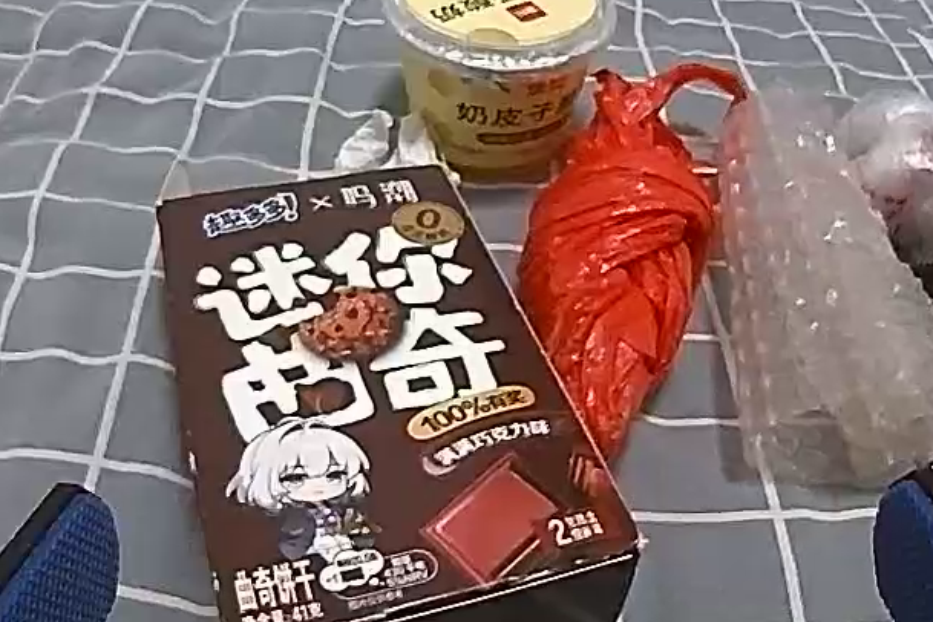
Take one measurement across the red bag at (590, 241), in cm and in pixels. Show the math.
Physical span ≈ 5.7 cm
Endpoints: (529, 222), (702, 277)
Apparent span = √((702 - 529)² + (277 - 222)²) = 182 px
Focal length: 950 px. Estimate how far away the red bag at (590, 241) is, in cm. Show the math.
Depth = focal length · physical span / apparent span = 950 · 5.7 / 182 = 29.8 cm
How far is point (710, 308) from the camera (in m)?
0.320
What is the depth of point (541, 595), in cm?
19.0
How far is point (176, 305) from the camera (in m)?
0.238
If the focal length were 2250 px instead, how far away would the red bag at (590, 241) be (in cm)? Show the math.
Depth = focal length · physical span / apparent span = 2250 · 5.7 / 182 = 70.5 cm
